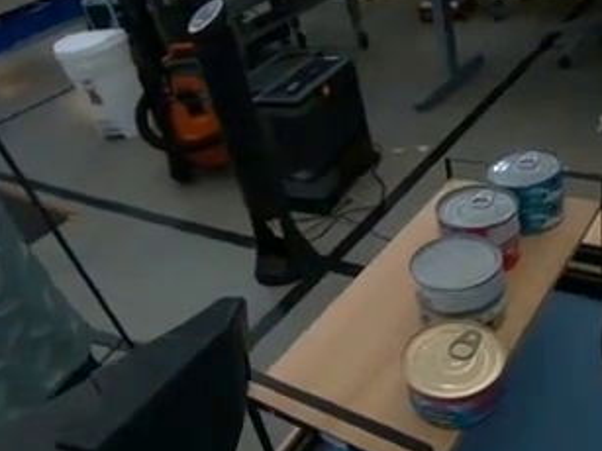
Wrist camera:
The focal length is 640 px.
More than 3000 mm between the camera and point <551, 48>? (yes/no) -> yes
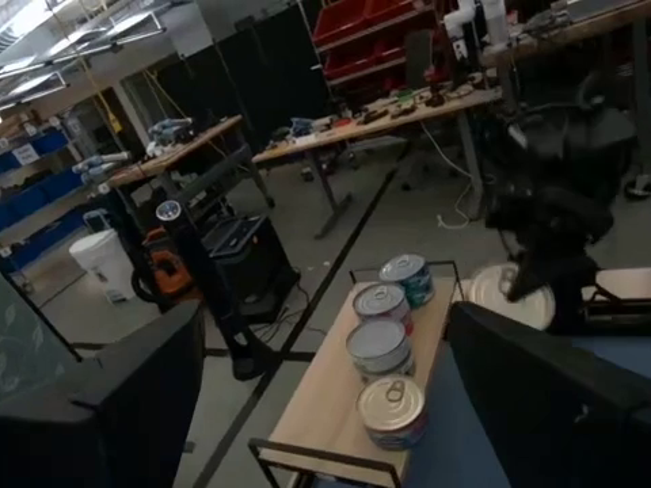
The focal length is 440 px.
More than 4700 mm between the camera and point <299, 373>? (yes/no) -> no
